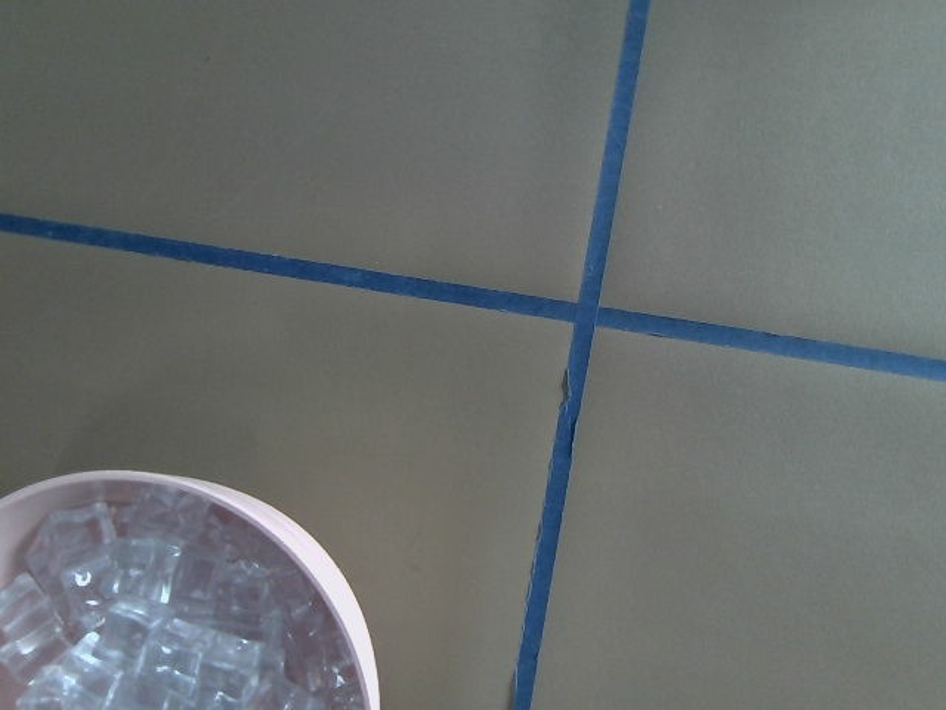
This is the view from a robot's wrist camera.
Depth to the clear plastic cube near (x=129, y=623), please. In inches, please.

11.5

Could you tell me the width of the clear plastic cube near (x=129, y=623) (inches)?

1.1

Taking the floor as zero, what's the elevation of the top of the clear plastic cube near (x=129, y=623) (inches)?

2.6

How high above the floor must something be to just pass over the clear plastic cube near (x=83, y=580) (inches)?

2.4

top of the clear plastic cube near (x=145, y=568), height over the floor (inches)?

2.4

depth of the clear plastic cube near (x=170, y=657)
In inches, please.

11.3

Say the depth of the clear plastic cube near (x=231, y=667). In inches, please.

11.2

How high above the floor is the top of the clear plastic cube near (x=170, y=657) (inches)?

2.6

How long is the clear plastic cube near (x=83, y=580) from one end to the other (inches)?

1.4

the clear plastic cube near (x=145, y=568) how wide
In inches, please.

1.0

